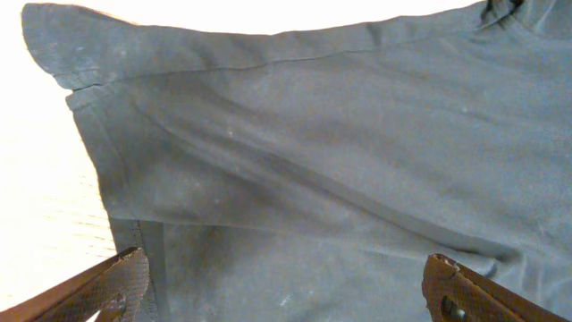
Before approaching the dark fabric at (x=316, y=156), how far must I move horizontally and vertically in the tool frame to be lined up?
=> 25 mm to the right, 29 mm down
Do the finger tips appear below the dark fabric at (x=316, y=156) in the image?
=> yes
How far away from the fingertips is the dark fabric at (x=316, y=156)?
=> 151 mm
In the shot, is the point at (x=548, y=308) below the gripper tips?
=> yes
